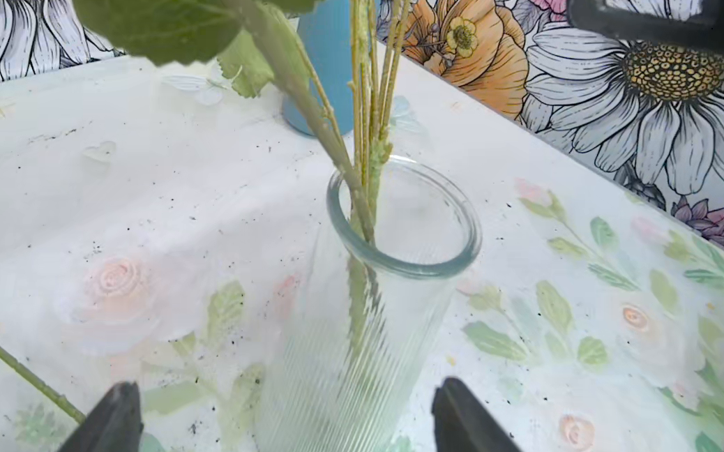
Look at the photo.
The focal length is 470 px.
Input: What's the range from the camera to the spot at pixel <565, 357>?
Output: 45.2 cm
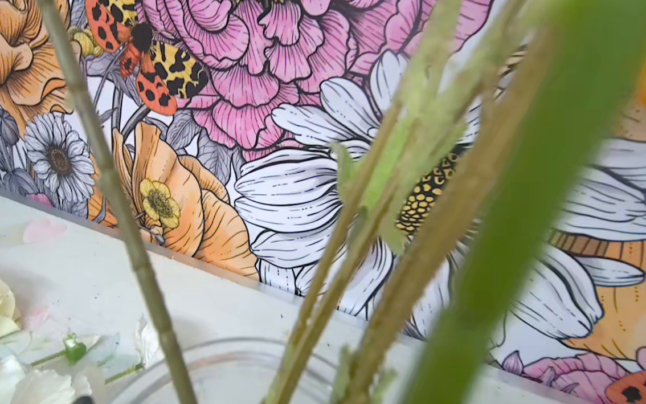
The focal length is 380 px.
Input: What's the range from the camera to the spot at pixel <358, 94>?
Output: 31.5 cm
